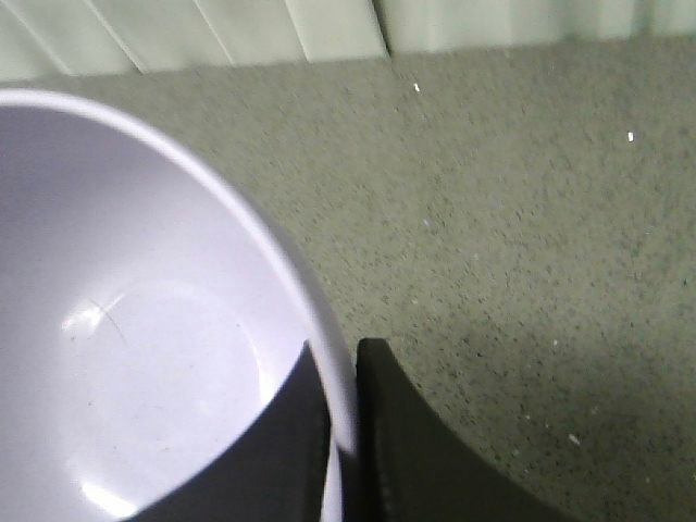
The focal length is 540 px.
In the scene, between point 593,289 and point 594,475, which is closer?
point 594,475

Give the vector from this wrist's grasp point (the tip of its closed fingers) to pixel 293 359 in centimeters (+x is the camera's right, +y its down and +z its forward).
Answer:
(-1.5, 0.0, 2.1)

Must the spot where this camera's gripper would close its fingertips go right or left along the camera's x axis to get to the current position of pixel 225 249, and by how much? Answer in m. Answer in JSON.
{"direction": "left", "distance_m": 0.033}

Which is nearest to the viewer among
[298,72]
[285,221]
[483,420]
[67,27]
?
[483,420]

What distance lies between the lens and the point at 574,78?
49.1cm

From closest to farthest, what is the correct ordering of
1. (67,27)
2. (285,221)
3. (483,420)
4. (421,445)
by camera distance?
(421,445)
(483,420)
(285,221)
(67,27)

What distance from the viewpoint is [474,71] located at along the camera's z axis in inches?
20.82

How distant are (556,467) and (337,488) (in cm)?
29.8

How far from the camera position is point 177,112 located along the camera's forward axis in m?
0.620

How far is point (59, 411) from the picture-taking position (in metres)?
0.159

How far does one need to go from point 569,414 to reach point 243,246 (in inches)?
11.75

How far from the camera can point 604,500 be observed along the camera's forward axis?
0.327 metres

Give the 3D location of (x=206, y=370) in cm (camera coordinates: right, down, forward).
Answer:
(-4.1, 3.7, 15.6)

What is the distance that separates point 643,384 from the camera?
353mm

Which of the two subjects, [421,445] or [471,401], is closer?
[421,445]

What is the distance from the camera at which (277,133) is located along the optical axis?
0.562 metres

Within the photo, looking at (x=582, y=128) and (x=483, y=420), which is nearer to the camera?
(x=483, y=420)

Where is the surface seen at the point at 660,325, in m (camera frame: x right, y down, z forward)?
(0.212, 0.056, 0.368)

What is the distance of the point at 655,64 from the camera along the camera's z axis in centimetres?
47.4

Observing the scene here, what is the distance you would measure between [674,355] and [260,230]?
0.353 meters

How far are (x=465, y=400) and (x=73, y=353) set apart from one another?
282 millimetres

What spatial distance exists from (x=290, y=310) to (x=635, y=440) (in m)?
0.299

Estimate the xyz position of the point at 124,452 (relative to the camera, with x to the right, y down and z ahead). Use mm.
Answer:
(-65, 61, 158)

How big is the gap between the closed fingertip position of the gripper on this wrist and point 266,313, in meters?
0.035

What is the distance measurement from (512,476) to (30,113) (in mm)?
339

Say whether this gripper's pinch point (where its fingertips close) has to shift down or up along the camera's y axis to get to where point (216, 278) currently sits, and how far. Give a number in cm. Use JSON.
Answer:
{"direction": "up", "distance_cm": 2.0}

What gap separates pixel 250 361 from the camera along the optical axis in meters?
0.153
